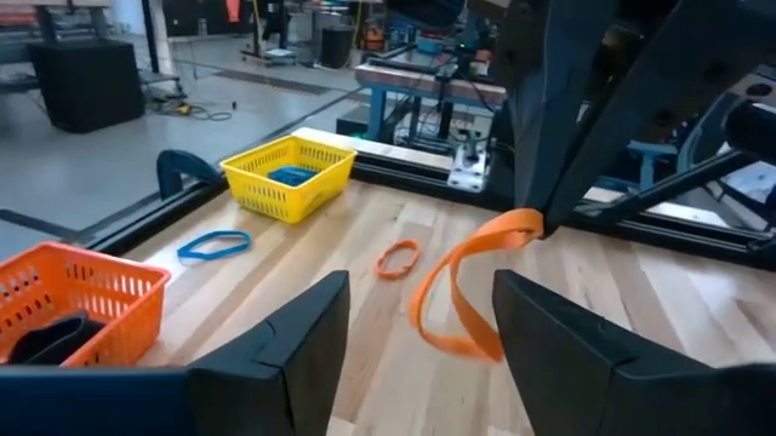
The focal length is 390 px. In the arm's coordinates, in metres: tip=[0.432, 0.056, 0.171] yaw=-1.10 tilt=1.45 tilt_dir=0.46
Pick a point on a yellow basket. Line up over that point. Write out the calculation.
Yellow basket: at (279, 200)
Going straight down, the gripper lands: below the picture
Error right in the picture ~ -0.127 m
Error up in the picture ~ 0.325 m
Picture right, in the arm's axes = (cos(yaw), sin(yaw)) = (cos(-1.10), sin(-1.10)) = (0.454, -0.891)
Picture up, in the arm's axes = (-sin(yaw), cos(yaw)) = (0.891, 0.454)
Move = error right * picture right + error up * picture up = -0.127 * (0.454, -0.891) + 0.325 * (0.891, 0.454) = (0.232, 0.261) m
Target = tip + move = (0.432, 0.056) + (0.232, 0.261) = (0.664, 0.317) m
Distance to move = sqrt(0.232**2 + 0.261**2) = 0.349 m
Already lined up (within 0.02 m)? 0.349 >= 0.02, so no
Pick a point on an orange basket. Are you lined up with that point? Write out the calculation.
Orange basket: at (61, 279)
Going straight down, the gripper lands: below the picture
Error right in the picture ~ -0.254 m
Error up in the picture ~ 0.157 m
Picture right, in the arm's axes = (cos(yaw), sin(yaw)) = (cos(-1.10), sin(-1.10)) = (0.454, -0.891)
Picture up, in the arm's axes = (-sin(yaw), cos(yaw)) = (0.891, 0.454)
Move = error right * picture right + error up * picture up = -0.254 * (0.454, -0.891) + 0.157 * (0.891, 0.454) = (0.025, 0.298) m
Target = tip + move = (0.432, 0.056) + (0.025, 0.298) = (0.457, 0.354) m
Distance to move = sqrt(0.025**2 + 0.298**2) = 0.299 m
Lined up (within 0.02 m)? 0.299 >= 0.02, so no
